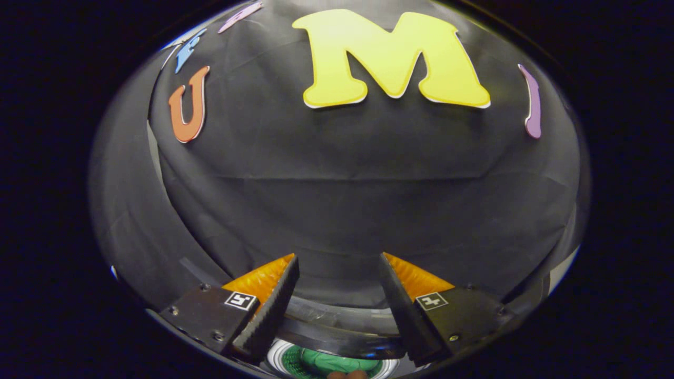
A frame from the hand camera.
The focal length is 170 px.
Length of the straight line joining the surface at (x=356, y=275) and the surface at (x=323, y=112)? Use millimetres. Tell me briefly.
The real-world distance between the surface at (x=356, y=275) and the surface at (x=323, y=112) is approximately 595 mm.
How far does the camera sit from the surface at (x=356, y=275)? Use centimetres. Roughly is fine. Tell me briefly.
The z-distance from the camera to the surface at (x=356, y=275) is 55 cm.
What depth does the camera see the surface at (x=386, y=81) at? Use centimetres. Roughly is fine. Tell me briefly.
The surface at (x=386, y=81) has a depth from the camera of 22 cm.
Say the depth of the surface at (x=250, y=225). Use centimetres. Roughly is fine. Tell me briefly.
The camera is separated from the surface at (x=250, y=225) by 53 cm.
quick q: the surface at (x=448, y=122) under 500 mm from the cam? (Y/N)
Y
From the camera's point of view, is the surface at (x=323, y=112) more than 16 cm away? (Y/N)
Y
